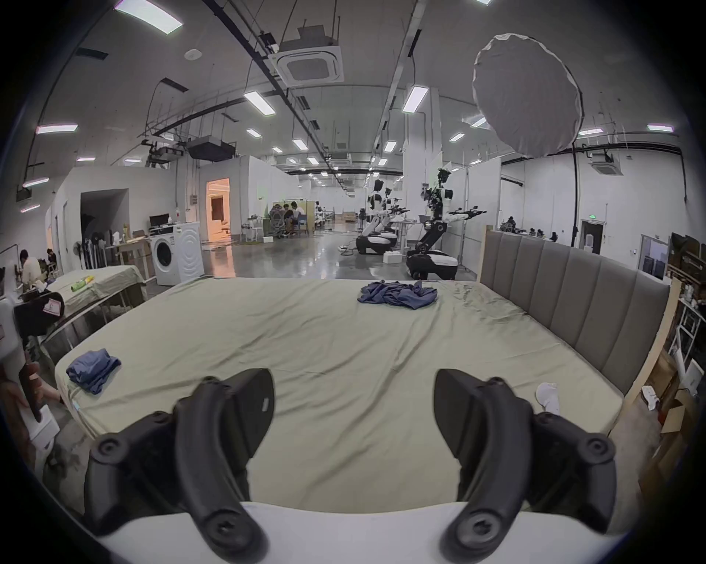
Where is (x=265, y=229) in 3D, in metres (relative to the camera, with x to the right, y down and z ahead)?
(-2.941, -1.799, 6.539)

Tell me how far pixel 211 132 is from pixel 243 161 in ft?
5.74

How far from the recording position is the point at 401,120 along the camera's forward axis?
545.5 centimetres

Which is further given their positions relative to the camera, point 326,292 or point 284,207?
point 284,207

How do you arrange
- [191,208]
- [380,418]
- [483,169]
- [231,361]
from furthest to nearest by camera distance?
1. [191,208]
2. [483,169]
3. [231,361]
4. [380,418]

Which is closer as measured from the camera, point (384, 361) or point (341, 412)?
point (341, 412)

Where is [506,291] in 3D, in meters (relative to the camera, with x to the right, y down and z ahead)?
(0.811, 0.048, 0.910)

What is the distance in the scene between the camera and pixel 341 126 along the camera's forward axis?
21.898 ft

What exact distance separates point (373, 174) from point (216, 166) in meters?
5.88

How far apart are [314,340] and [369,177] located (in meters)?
7.81

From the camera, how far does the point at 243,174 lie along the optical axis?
19.430 feet

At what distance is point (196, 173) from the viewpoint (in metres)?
5.54

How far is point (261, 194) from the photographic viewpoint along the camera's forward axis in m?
6.73

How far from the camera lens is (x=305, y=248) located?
4.99 metres

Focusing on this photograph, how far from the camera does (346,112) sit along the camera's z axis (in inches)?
232.80

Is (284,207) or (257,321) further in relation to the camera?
(284,207)

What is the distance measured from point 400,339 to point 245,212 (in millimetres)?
7387

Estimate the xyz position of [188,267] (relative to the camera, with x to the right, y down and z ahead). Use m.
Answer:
(-2.321, -0.212, 2.356)

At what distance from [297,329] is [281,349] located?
0.11 meters

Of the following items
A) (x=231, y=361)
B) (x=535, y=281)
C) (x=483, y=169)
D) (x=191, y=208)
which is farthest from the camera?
(x=191, y=208)

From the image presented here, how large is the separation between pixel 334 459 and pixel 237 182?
7.93 metres

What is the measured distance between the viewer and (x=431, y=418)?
343 millimetres

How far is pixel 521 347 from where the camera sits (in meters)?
0.53
